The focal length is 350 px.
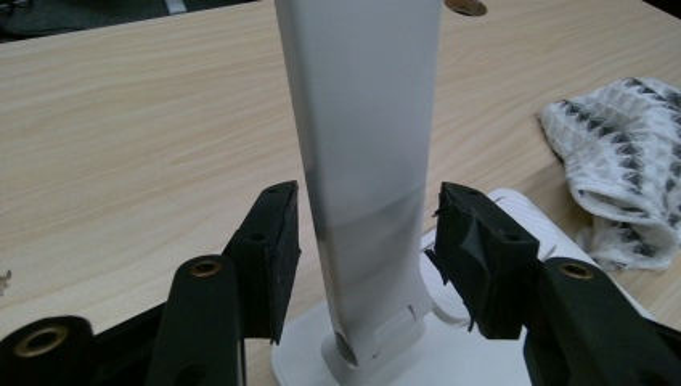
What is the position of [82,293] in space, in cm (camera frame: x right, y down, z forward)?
(-12.4, 4.8, 16.6)

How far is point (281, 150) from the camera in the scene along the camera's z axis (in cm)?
23.2

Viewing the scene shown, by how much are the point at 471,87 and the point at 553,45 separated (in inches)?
5.42

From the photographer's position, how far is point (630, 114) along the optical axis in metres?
0.220

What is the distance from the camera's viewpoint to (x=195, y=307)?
58mm

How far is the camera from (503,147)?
25.7 centimetres

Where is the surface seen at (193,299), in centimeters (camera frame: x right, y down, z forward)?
(-2.5, 1.8, 6.0)

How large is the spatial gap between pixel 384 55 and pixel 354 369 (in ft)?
0.414

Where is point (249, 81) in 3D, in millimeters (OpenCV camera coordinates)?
(-71, -87, 272)

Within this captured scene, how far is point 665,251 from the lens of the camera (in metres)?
0.185

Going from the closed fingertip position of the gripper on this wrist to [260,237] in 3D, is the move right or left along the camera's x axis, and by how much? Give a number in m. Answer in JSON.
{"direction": "left", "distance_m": 0.027}

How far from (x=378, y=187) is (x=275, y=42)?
0.266 m

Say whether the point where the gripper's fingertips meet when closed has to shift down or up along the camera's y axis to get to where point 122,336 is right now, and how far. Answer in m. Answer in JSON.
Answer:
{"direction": "down", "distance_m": 0.019}

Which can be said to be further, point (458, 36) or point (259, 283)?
point (458, 36)

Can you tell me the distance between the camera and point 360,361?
0.137 metres

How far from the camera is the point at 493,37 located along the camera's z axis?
1.158ft

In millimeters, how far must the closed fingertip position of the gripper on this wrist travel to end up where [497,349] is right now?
112

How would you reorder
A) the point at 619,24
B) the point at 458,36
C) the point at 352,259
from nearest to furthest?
the point at 352,259 → the point at 458,36 → the point at 619,24

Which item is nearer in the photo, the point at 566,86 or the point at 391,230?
the point at 391,230

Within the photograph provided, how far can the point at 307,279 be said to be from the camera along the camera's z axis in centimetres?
18.2

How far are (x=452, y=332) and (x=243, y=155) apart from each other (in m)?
0.161

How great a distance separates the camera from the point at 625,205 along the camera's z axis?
0.185 meters

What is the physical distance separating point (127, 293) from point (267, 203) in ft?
0.406

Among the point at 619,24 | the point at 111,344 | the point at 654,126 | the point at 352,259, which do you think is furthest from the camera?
the point at 619,24

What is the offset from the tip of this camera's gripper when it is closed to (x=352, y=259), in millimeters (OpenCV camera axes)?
(-6, 10, -20)

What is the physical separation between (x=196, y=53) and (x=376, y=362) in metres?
0.268

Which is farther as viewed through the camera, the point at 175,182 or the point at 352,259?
the point at 175,182
